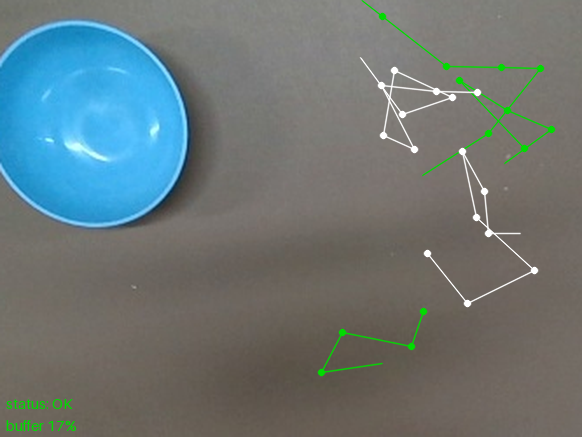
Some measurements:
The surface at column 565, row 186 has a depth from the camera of 52.5 centimetres.
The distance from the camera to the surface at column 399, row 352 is 55.2 centimetres.
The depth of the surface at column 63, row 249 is 54.9 centimetres.
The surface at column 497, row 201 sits 52.9 centimetres from the camera.
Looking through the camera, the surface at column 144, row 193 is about 51.2 centimetres away.
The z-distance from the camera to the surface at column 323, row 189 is 53.3 centimetres.
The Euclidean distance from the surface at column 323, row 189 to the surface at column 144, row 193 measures 13.5 centimetres.
